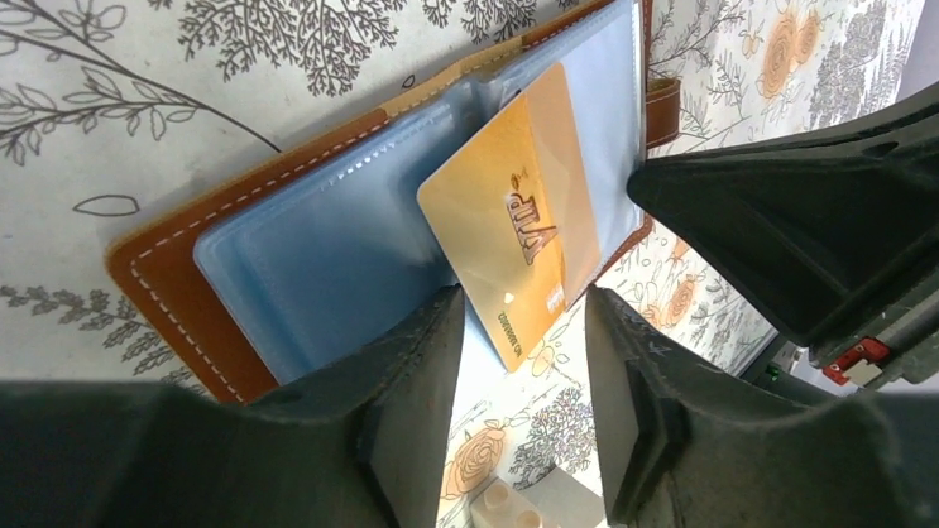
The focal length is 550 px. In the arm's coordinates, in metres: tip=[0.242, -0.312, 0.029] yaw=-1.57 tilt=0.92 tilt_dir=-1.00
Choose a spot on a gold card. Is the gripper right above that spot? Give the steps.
Gold card: at (506, 196)
Spot straight below the gripper: (504, 288)
Error right in the picture ~ 0.000 m
Error up in the picture ~ 0.029 m
Picture right, in the arm's axes = (cos(yaw), sin(yaw)) = (cos(-1.57), sin(-1.57)) = (0.001, -1.000)
Picture up, in the arm's axes = (-sin(yaw), cos(yaw)) = (1.000, 0.001)
Move = error right * picture right + error up * picture up = 0.000 * (0.001, -1.000) + 0.029 * (1.000, 0.001) = (0.029, 0.000) m
Target = tip + move = (0.242, -0.312) + (0.029, 0.000) = (0.271, -0.312) m
Distance to move = sqrt(0.029**2 + 0.000**2) = 0.029 m
Lined up (within 0.02 m)? 0.029 >= 0.02, so no
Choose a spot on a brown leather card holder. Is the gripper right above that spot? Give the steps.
Brown leather card holder: at (153, 268)
Spot straight below the gripper: (504, 288)
Error right in the picture ~ -0.077 m
Error up in the picture ~ 0.034 m
Picture right, in the arm's axes = (cos(yaw), sin(yaw)) = (cos(-1.57), sin(-1.57)) = (0.001, -1.000)
Picture up, in the arm's axes = (-sin(yaw), cos(yaw)) = (1.000, 0.001)
Move = error right * picture right + error up * picture up = -0.077 * (0.001, -1.000) + 0.034 * (1.000, 0.001) = (0.034, 0.077) m
Target = tip + move = (0.242, -0.312) + (0.034, 0.077) = (0.276, -0.235) m
Distance to move = sqrt(0.034**2 + 0.077**2) = 0.084 m
Lined up (within 0.02 m)? 0.084 >= 0.02, so no
